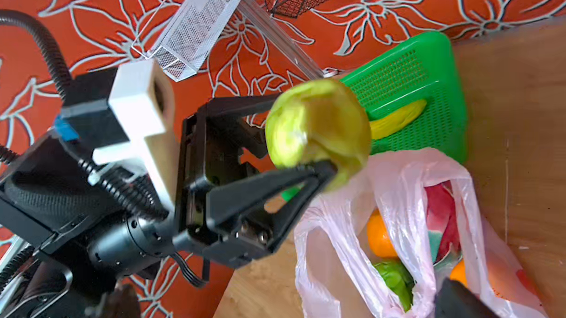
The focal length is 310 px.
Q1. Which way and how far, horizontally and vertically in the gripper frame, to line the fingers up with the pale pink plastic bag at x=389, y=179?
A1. It's 3.7 in to the right and 3.5 in down in the gripper's frame.

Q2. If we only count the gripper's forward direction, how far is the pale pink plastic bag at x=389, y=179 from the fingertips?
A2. 6.8 in in the pointing direction.

